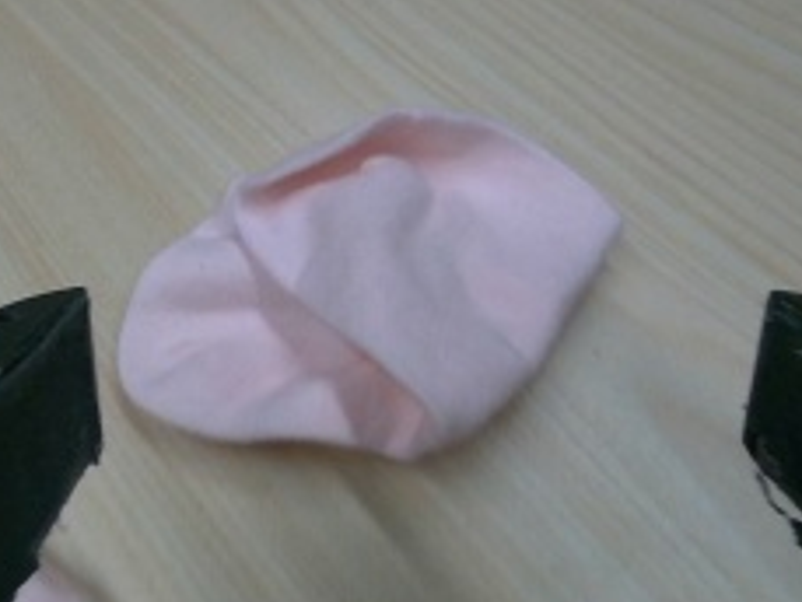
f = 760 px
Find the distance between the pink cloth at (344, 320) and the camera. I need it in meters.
0.155 meters

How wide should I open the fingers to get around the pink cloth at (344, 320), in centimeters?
10.1 centimeters

